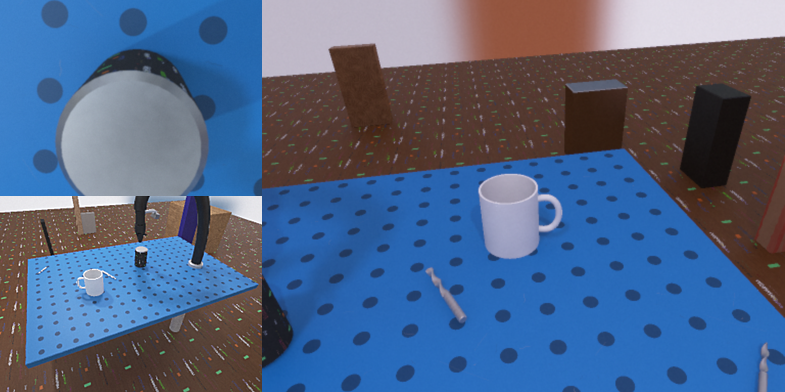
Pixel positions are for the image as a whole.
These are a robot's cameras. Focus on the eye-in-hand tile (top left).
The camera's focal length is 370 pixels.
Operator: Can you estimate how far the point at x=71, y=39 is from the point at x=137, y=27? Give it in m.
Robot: Roughly 0.05 metres
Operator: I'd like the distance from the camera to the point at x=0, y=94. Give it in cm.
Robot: Roughly 29 centimetres
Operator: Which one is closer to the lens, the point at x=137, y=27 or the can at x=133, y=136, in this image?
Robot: The can at x=133, y=136
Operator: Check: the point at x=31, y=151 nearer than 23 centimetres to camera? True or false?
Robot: False
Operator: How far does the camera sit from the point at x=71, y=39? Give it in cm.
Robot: Roughly 27 centimetres
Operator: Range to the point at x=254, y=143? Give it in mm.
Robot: Roughly 287 millimetres
